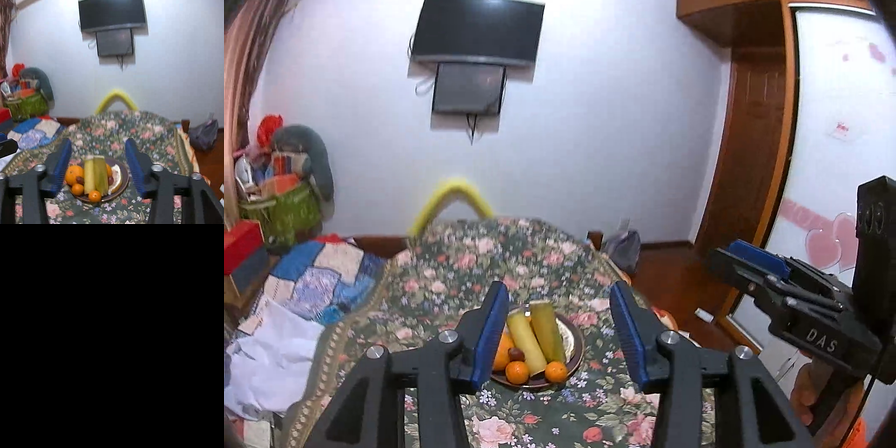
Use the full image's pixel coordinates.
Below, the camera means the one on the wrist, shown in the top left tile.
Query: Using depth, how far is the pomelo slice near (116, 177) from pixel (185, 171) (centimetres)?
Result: About 25.7 cm.
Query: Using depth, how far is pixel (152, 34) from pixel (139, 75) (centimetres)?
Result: About 49.1 cm.
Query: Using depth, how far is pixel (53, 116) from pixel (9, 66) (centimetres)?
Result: About 115.2 cm.
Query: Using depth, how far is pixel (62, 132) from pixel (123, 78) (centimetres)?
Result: About 98.2 cm.
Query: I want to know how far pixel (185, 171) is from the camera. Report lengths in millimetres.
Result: 414 mm from the camera.
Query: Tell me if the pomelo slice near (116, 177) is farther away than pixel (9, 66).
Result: No.
